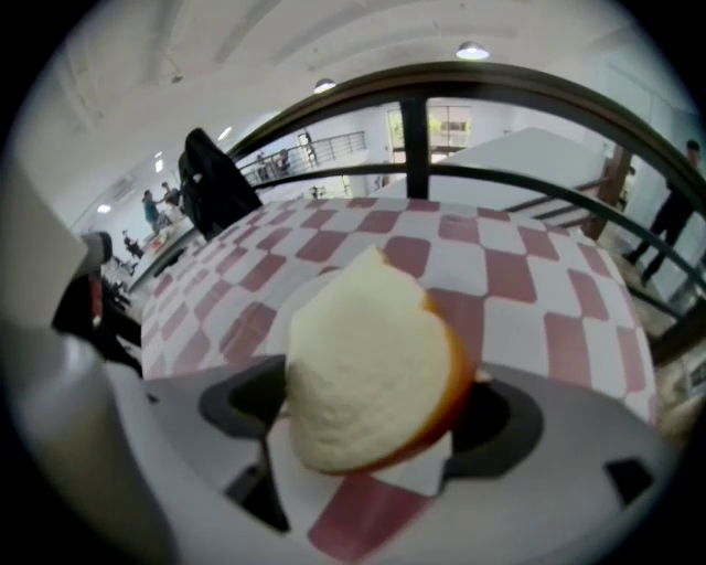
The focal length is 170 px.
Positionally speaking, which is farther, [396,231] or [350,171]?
[350,171]

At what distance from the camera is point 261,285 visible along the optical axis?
0.769 ft

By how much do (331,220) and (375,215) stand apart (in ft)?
0.301

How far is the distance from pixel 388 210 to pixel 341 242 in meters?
0.127

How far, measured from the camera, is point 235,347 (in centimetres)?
16.8

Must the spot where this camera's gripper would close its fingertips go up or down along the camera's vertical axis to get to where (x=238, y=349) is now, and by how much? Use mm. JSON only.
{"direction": "down", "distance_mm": 32}

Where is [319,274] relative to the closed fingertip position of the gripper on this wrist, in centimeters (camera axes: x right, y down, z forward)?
(-4.4, -5.9, 11.8)

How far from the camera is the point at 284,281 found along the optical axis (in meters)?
0.228

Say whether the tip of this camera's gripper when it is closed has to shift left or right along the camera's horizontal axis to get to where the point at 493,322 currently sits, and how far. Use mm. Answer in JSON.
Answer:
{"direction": "right", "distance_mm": 138}

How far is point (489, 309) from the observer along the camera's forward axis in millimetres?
139

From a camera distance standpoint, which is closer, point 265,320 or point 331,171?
point 265,320

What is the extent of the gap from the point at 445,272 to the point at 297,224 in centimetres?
31.7

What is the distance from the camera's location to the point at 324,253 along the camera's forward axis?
255 millimetres

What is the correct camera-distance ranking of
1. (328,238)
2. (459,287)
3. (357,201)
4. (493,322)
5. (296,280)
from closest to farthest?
(493,322) < (459,287) < (296,280) < (328,238) < (357,201)

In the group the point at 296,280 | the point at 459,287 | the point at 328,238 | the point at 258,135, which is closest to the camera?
the point at 459,287

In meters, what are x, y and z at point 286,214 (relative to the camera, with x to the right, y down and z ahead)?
(-0.192, -0.176, 0.421)

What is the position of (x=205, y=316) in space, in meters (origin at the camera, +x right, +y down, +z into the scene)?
(-0.248, 0.062, 0.215)

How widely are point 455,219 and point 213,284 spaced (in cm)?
47.0

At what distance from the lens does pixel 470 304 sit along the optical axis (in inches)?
5.85

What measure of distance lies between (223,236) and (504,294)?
68.2 cm

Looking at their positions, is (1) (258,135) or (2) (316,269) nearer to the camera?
(2) (316,269)

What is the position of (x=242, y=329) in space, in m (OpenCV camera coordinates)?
(-0.147, 0.066, 0.185)

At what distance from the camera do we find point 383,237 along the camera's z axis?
0.253 m

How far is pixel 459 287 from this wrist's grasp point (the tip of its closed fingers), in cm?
14.0

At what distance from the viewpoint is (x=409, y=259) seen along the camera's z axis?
20.8 cm

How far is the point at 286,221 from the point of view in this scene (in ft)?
1.265
